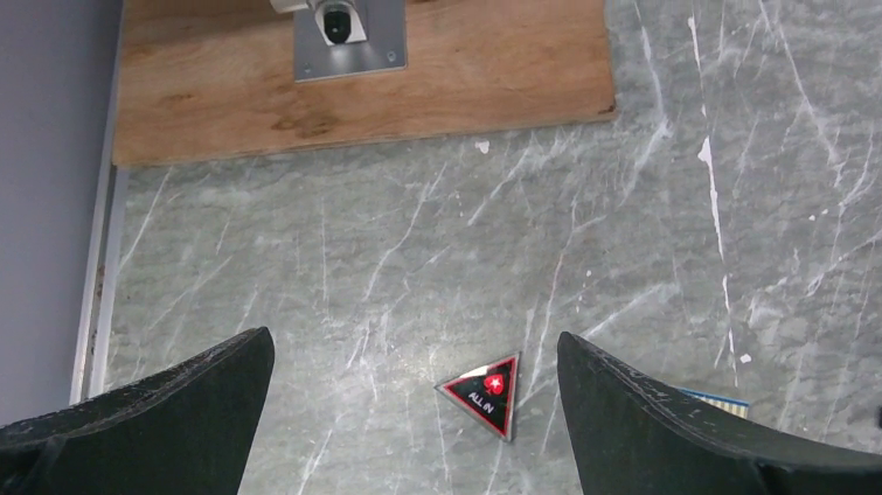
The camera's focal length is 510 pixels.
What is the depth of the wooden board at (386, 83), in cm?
45.6
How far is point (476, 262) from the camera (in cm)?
40.5
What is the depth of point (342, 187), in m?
0.431
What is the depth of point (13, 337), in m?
0.409
